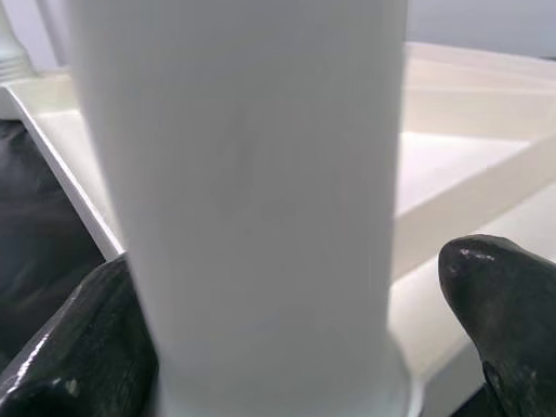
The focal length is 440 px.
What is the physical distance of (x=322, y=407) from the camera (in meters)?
0.07

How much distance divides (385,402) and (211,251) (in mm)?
42

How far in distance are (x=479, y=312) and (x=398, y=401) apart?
0.87 inches

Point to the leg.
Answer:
(248, 178)

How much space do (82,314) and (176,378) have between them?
0.02m

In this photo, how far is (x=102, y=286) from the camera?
6.7 centimetres

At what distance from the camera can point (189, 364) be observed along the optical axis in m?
0.07

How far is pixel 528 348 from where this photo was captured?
0.07 meters

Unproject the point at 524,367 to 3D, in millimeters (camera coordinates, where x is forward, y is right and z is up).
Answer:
(68, 38, -25)

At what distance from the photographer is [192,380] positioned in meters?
0.07

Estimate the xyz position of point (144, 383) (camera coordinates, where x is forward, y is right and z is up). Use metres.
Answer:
(0.066, -0.020, -0.027)

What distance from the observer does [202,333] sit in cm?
6.4

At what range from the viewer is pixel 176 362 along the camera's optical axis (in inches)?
2.65

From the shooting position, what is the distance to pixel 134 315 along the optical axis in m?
0.07
